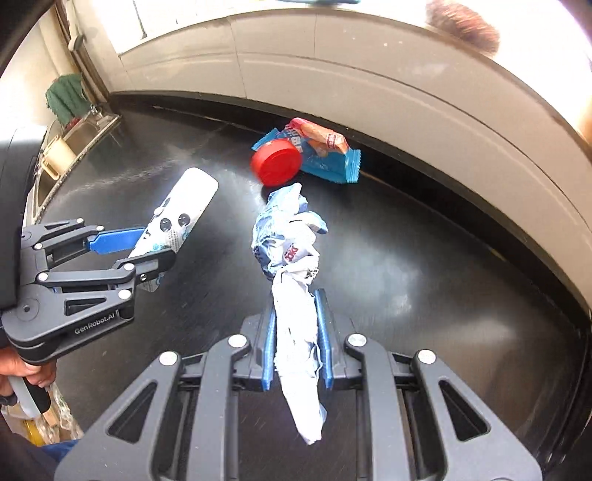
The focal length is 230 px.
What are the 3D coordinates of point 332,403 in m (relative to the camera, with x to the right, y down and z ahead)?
(0.028, 0.128, 0.147)

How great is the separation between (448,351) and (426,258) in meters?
0.094

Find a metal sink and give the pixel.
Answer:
(86, 129)

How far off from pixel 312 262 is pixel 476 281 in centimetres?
19.4

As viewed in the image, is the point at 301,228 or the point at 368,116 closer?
the point at 301,228

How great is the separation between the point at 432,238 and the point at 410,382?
0.593 ft

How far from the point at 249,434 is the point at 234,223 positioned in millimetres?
200

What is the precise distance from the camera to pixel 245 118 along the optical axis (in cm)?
27.5

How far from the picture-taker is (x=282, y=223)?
112 millimetres

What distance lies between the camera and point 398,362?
6.9cm

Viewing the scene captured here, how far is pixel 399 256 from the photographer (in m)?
0.197

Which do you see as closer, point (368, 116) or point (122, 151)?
point (368, 116)

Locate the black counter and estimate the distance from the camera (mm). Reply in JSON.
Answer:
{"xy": [407, 259], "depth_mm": 195}

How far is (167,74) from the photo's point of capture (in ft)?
0.921

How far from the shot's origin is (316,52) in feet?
0.521

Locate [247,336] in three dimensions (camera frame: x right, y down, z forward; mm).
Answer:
(-19, 35, 79)

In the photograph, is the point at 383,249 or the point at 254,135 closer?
the point at 383,249

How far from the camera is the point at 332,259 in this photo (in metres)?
0.200

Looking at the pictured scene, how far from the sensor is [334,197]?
0.748 ft

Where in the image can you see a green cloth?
(66,98)
